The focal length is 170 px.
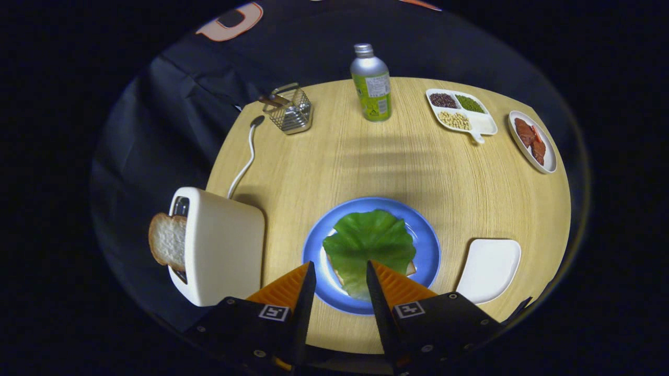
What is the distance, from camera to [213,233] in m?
0.191

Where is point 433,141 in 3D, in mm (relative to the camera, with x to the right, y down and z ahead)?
(184, -121, 286)

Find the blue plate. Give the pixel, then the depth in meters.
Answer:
(428,245), 0.217 meters

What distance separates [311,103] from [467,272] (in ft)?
1.877

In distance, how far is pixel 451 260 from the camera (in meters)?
0.214

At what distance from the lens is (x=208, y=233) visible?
18.2 centimetres

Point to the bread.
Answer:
(410, 270)

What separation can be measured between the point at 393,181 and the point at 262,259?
308mm

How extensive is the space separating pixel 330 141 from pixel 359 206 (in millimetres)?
180

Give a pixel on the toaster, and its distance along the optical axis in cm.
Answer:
[222,245], 20.4 cm

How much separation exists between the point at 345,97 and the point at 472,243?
47.2 centimetres

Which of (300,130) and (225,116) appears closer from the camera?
(300,130)

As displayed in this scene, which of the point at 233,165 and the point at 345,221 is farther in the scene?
the point at 233,165

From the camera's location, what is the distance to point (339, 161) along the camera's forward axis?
1.076ft

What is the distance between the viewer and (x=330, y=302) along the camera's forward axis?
22.2cm

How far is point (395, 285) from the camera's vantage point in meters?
0.096

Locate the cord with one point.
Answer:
(252,155)

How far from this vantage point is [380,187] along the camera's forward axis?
28.9 cm

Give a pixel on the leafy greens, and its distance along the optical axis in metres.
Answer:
(369, 242), 0.236 metres

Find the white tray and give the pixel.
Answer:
[489, 269]

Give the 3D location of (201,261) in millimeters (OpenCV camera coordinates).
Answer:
(-189, 104, 160)

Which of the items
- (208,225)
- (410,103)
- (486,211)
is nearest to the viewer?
(208,225)

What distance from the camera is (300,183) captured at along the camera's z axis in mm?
337
